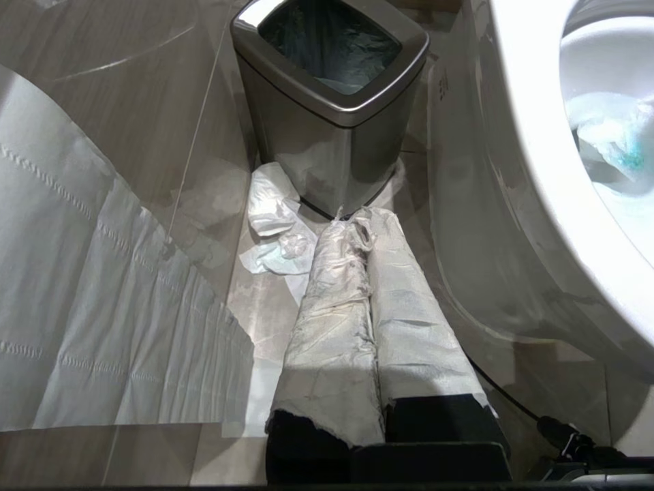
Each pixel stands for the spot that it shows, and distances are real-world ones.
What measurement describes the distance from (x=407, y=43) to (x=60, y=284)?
1.669ft

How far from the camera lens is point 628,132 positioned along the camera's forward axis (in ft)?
1.674

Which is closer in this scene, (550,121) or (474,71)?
(550,121)

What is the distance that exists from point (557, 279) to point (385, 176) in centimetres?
46.3

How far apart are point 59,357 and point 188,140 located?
1.196ft

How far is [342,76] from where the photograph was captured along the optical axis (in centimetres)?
66.0

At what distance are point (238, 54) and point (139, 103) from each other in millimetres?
223

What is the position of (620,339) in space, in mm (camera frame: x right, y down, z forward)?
(203, 65, 307)

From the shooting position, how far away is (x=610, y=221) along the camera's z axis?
0.319 m

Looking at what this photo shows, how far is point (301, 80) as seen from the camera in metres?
0.514

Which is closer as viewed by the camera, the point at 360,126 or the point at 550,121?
the point at 550,121

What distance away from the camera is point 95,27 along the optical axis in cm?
29.6

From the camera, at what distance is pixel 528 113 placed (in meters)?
0.353

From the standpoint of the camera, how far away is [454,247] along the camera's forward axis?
2.222 ft

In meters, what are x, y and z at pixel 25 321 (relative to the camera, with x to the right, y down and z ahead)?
(-0.093, 0.024, 0.134)

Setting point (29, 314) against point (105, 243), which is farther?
point (105, 243)

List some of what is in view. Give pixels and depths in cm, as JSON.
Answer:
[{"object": "toilet paper sheet", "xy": [18, 273], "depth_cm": 12.8}]

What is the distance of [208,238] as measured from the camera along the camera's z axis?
0.591 metres
